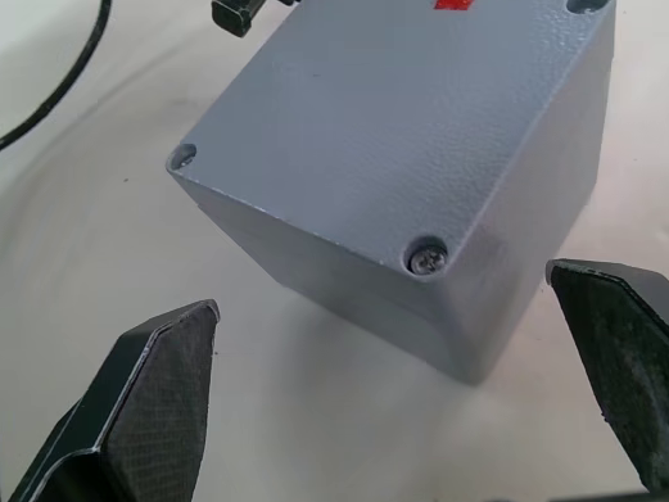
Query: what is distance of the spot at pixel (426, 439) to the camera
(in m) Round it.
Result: 0.13 m or so.
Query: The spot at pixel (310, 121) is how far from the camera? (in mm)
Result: That's 111 mm.
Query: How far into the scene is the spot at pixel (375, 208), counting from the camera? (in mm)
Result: 91 mm or so.
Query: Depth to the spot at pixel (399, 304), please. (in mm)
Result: The camera is 106 mm from the spot at pixel (399, 304).
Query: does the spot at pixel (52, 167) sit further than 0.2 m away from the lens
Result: yes
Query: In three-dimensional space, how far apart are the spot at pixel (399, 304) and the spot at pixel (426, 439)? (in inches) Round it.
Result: I'd say 2 in.
